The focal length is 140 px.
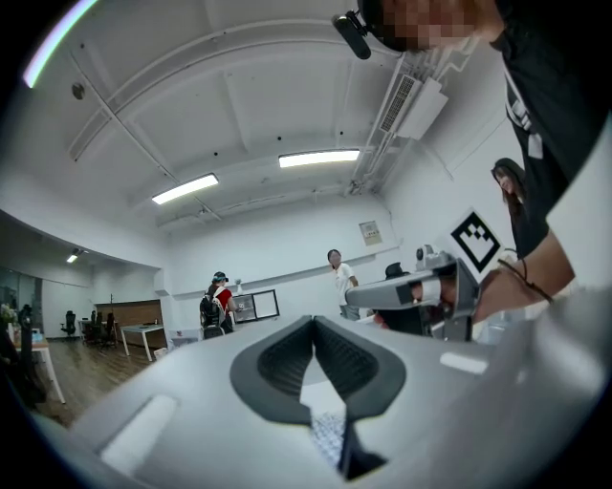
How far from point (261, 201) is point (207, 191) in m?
1.099

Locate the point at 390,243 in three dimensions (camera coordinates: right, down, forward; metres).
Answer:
(1.836, -0.006, 2.976)

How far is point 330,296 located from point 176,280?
3398mm

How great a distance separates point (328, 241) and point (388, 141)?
2137mm

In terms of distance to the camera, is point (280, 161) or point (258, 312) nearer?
point (280, 161)

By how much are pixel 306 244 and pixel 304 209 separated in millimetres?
765

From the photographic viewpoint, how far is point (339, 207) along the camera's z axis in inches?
122.26

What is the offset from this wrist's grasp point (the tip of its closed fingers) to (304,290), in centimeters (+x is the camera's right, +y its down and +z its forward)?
(-8.6, 86.3, 258.1)

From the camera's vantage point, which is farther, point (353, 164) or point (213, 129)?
point (353, 164)

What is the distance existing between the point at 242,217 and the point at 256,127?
5.978 feet

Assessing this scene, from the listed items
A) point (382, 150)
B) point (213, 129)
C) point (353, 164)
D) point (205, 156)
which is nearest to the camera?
point (213, 129)

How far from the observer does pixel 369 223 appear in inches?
120.41

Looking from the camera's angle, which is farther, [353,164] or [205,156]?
[353,164]

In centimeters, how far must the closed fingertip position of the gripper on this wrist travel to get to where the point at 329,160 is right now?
214.4

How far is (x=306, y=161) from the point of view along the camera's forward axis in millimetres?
1794

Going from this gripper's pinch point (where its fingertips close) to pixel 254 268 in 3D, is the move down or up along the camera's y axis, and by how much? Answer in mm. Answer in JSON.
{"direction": "down", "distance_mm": 448}

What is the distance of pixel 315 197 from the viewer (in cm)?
285.4

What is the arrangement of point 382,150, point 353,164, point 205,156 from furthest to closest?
1. point 353,164
2. point 382,150
3. point 205,156

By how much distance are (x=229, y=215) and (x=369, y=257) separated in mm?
3195

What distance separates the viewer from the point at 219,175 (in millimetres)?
1945

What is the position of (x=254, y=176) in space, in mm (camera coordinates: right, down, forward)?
(-978, -1226, 2396)

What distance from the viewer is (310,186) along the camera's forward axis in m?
2.755

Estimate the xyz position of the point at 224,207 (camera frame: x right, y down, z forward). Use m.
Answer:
(-1.671, -0.708, 2.577)

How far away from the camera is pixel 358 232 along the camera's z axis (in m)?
2.991

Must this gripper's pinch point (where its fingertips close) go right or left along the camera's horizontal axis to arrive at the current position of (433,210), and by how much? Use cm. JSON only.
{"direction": "right", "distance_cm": 207.6}

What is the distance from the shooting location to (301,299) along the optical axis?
2651 mm

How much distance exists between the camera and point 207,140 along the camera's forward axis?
62.27 inches
